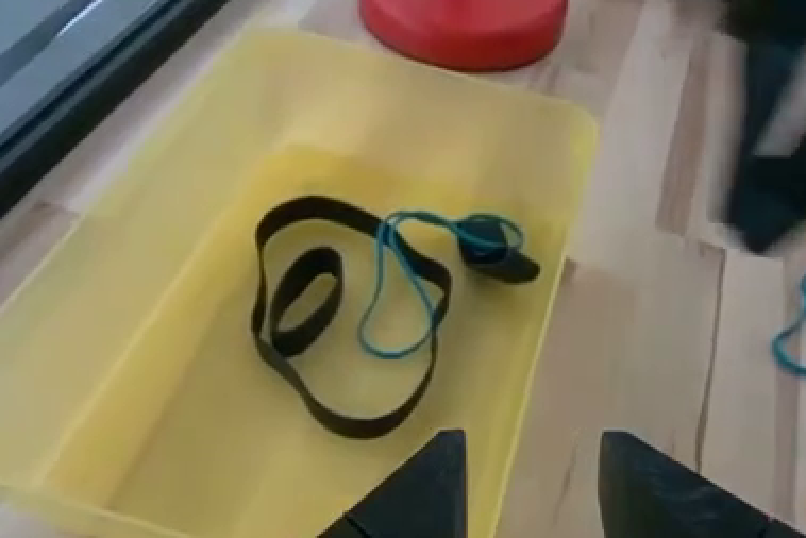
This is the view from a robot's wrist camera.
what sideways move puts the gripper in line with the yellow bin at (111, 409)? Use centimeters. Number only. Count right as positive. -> -16.4
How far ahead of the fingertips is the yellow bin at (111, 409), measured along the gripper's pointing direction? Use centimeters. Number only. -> 16.6
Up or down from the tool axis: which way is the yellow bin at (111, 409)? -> down
